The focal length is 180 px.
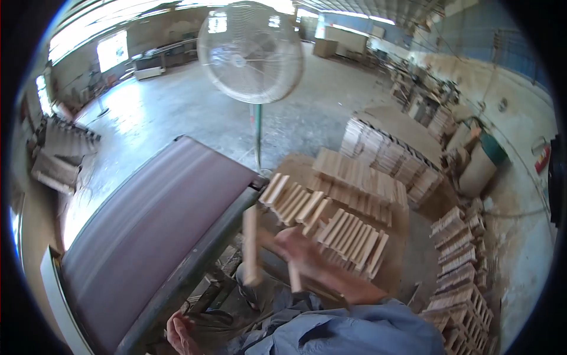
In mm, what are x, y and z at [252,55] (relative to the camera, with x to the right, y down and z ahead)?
(-165, -598, 703)

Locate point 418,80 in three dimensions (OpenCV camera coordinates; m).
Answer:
(2.285, -1.743, 2.147)

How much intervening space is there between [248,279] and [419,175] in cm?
185.9

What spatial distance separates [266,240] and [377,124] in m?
1.77

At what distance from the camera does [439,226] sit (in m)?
1.40

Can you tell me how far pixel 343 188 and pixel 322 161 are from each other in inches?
7.71

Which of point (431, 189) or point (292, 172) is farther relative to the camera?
point (431, 189)

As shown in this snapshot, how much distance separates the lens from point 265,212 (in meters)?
0.63

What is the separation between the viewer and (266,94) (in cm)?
78.4

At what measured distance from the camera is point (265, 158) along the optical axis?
1.85 metres

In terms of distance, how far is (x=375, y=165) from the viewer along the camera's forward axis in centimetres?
172.7

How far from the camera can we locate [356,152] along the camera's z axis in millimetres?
1788

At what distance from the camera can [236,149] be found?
1982mm

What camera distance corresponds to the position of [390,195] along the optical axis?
685 millimetres

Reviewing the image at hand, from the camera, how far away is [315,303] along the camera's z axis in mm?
486

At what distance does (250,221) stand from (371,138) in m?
1.66

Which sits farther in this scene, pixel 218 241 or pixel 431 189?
pixel 431 189

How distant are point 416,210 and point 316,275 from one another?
203.2 cm

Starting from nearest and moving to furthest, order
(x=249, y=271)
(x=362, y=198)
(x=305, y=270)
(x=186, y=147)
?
(x=249, y=271) < (x=305, y=270) < (x=186, y=147) < (x=362, y=198)

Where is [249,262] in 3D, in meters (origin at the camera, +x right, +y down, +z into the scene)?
(-0.059, 0.130, 0.265)

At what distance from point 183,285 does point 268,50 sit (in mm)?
961

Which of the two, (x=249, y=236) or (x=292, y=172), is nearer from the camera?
(x=249, y=236)

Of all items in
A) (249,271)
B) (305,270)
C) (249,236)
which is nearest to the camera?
(249,271)
